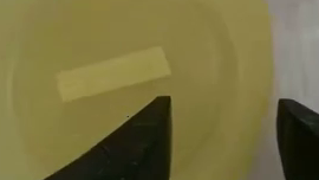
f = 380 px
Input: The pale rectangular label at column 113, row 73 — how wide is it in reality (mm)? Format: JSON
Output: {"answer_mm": 13}
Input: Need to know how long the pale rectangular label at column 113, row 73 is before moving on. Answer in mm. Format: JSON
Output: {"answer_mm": 47}
